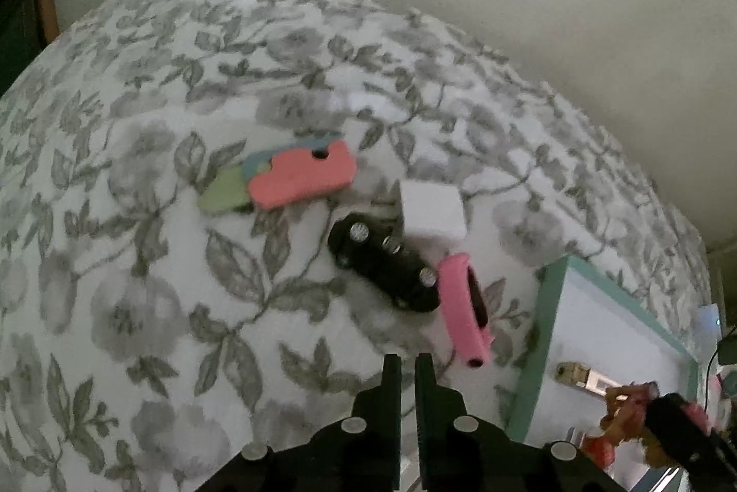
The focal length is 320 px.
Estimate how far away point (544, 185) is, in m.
0.272
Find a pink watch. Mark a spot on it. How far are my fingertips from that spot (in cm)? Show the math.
Where the fingertips would meet: pixel (402, 364), depth ≈ 13.1 cm
Pink watch: pixel (462, 310), depth ≈ 16.1 cm
Ahead = object depth − fingertip depth = 16.1 − 13.1 = 3.0 cm
Right of the fingertips ≈ 3.0 cm
Down from the fingertips ≈ -2.0 cm
Total distance = √(ahead² + right² + down²) = √(3.0² + 3.0² + (-2.0)²) = 4.7 cm
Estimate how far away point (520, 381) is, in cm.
20.7
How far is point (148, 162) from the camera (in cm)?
16.2
